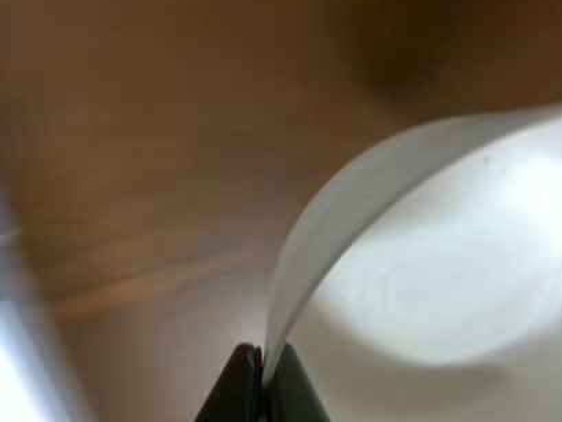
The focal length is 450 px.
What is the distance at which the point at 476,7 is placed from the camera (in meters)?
0.23

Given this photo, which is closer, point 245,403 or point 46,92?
point 245,403

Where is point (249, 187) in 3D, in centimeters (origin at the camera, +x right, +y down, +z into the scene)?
(-1.9, -1.4, 27.0)

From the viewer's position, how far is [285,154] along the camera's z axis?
0.863 feet

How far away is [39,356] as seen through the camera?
0.32 metres

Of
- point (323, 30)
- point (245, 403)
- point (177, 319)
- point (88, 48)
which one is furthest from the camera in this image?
point (177, 319)

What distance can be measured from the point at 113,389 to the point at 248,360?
0.932 ft

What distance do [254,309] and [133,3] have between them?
20.0 cm

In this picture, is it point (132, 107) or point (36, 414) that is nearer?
point (132, 107)

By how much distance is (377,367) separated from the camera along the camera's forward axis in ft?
0.42

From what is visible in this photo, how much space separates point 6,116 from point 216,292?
0.18 m

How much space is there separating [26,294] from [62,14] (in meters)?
0.19

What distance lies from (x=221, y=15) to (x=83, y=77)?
96 mm

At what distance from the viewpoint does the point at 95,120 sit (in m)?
0.28

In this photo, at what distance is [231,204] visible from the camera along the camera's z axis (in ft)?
0.90

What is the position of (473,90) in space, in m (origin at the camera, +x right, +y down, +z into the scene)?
(0.101, -0.064, 0.240)

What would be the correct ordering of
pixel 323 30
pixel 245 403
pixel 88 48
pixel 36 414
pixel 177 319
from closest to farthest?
pixel 245 403, pixel 323 30, pixel 88 48, pixel 177 319, pixel 36 414

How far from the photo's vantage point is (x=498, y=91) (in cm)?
23.8

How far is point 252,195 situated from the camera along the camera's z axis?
27.1 centimetres

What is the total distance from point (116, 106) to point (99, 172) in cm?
4.4

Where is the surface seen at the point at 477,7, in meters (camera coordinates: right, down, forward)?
(0.100, -0.104, 0.232)

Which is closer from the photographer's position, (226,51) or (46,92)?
(226,51)

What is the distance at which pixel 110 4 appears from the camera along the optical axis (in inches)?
10.28
